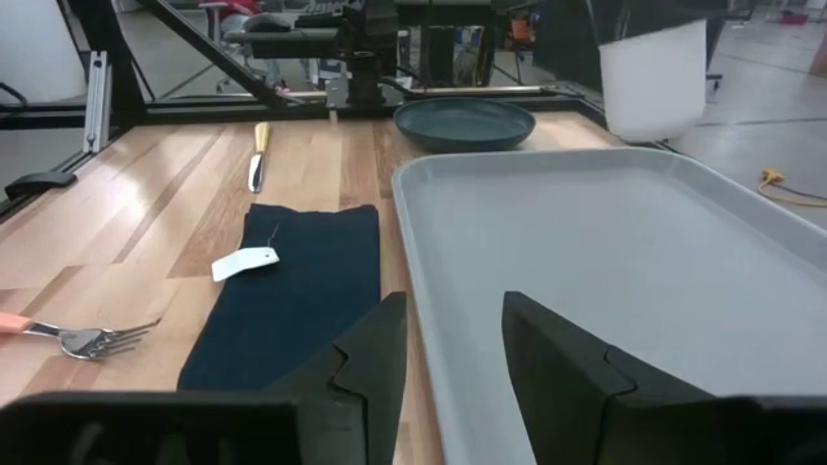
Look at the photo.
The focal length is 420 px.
1. Which one are the fingertips closer to: the tray seen at (644,246) or the white tag?
The white tag
